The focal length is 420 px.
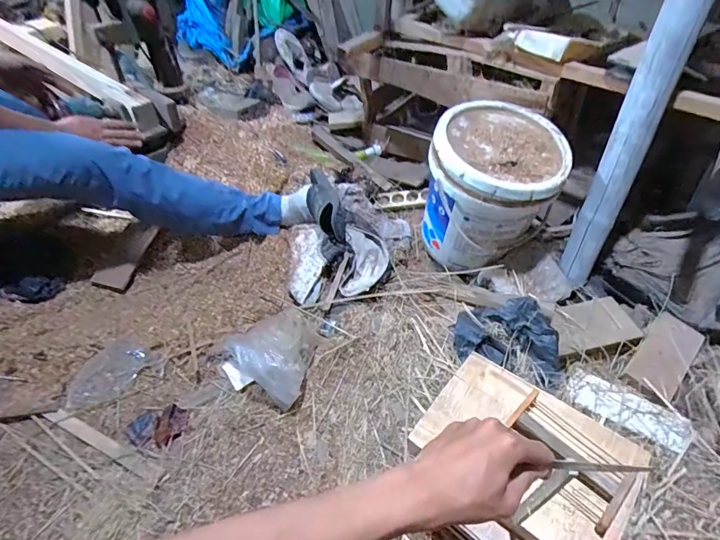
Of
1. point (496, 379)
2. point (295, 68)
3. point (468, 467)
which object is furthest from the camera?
point (295, 68)

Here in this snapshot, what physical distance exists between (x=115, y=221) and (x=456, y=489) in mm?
1124

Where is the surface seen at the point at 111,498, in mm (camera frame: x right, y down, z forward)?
(-391, 362, 694)

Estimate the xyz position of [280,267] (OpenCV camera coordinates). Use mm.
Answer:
(-189, -6, 1039)

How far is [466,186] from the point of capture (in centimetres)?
83.2

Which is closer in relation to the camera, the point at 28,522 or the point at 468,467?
the point at 468,467

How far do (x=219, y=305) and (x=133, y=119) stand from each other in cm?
55.9

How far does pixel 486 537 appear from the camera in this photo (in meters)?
0.55

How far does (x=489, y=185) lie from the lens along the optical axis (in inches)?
32.04

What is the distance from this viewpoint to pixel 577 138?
3.768 ft

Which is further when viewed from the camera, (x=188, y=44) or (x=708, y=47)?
(x=188, y=44)

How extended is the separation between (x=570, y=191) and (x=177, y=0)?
209.4 cm

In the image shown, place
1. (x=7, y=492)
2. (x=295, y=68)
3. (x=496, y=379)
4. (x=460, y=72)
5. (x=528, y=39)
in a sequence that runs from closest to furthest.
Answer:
(x=496, y=379), (x=7, y=492), (x=528, y=39), (x=460, y=72), (x=295, y=68)

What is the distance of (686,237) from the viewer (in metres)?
0.97

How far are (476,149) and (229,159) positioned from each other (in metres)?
0.72

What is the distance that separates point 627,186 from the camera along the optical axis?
0.85 m

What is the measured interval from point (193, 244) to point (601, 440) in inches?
38.15

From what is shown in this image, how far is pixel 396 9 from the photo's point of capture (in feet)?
4.40

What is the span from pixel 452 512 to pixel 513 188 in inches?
26.11

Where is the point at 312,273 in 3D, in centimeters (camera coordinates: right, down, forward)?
(-10.5, 0.8, 97.9)

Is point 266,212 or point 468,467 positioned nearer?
point 468,467

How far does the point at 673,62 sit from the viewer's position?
71.2cm

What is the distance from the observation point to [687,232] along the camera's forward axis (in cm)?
97.1
